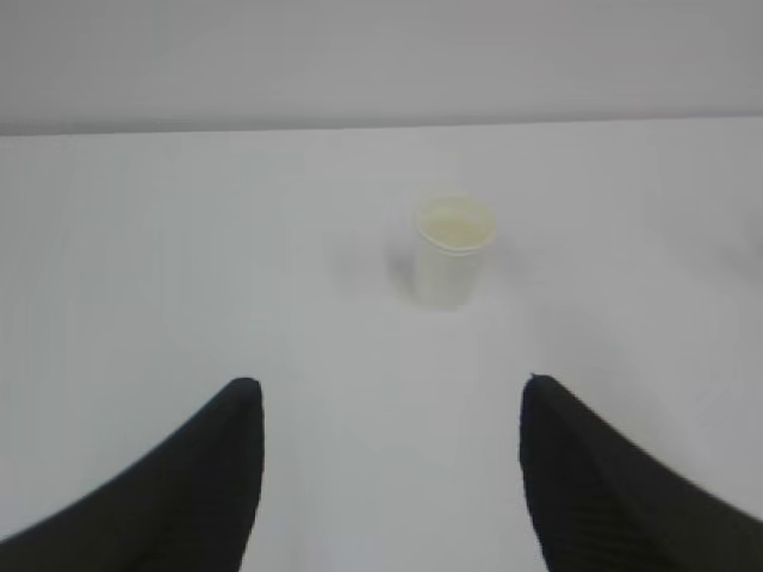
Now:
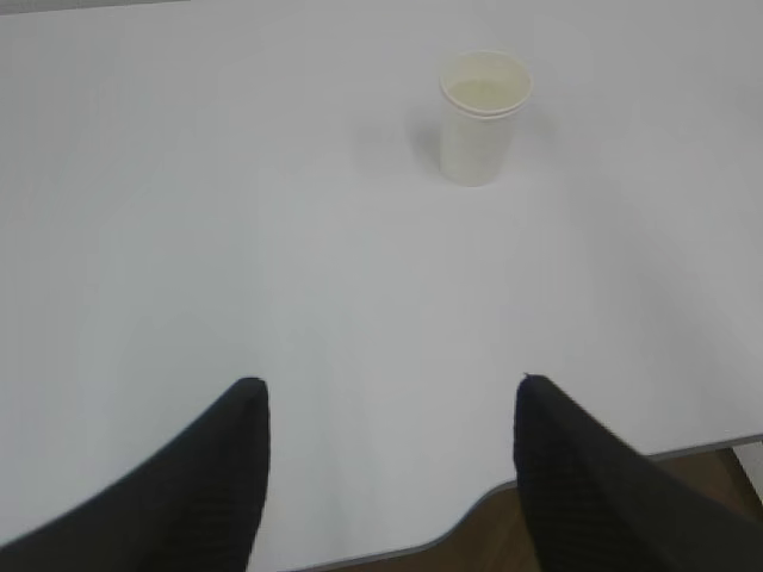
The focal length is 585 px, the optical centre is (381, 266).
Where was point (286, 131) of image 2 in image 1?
[270, 255]
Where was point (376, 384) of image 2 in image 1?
[345, 513]
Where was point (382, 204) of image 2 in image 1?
[357, 327]
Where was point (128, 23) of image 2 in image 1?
[127, 150]
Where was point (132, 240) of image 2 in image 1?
[112, 358]
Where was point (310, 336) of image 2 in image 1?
[282, 461]
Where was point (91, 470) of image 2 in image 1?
out of view
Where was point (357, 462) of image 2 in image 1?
out of view
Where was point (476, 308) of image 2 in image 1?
[445, 434]
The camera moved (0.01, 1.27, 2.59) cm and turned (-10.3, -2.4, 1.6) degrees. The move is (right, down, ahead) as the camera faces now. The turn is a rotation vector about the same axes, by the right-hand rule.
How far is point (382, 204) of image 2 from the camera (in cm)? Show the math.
Same point in image 1: (357, 327)
Lens distortion: small
Corrected for the turn = (357, 327) rotated by (10.3, 2.4, -1.6) degrees = (382, 222)
Parallax in y = 222 - 204 = 18 px
Pixels from centre = 222 - 266 = -44 px
Depth = (focal length * move down - pixels from centre * move ahead) / parallax = (585 * 1.27 - (-44) * 2.59) / 18 = (742.95 - (-113.96)) / 18 = 856.91 / 18 = 47.6 cm
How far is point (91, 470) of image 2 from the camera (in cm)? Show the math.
Same point in image 1: out of view, so can't triangulate
Estimated depth ~ 35.1 cm
